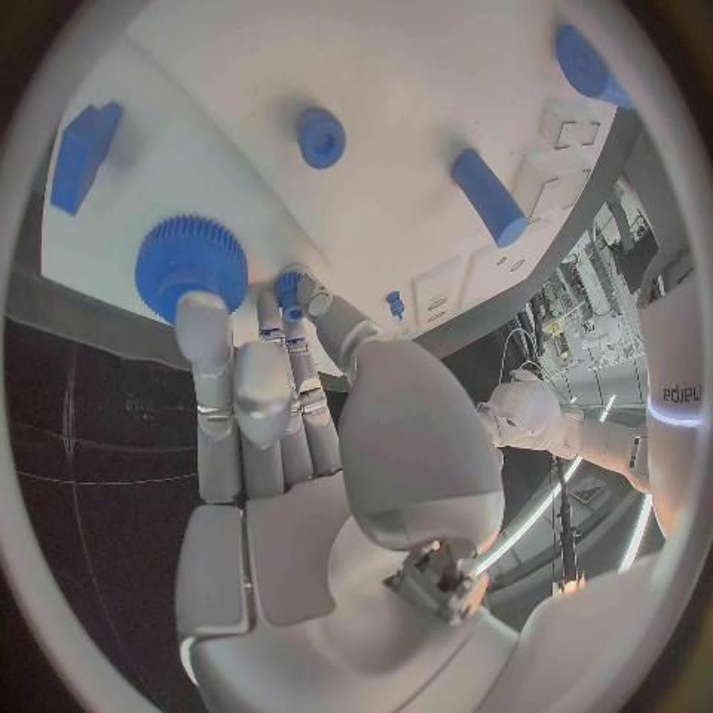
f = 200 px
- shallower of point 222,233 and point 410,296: Point 222,233.
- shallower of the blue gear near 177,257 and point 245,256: The blue gear near 177,257.
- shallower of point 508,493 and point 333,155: Point 333,155.
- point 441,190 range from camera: 8.3 centimeters.
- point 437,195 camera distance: 8.5 centimeters.
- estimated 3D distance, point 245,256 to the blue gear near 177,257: 3.9 centimeters.
